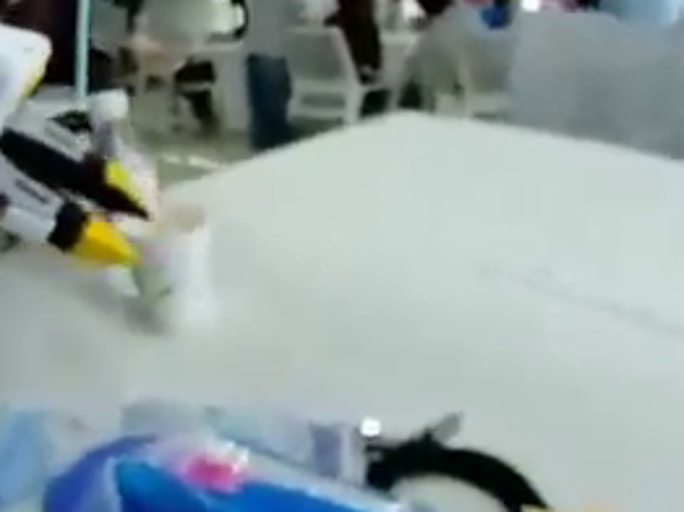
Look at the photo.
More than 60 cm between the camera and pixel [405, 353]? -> no
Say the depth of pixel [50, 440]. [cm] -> The camera is 28 cm from pixel [50, 440].
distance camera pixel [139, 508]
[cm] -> I'd say 21 cm.
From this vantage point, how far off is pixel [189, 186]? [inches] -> The depth is 29 in.
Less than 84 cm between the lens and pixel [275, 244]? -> yes
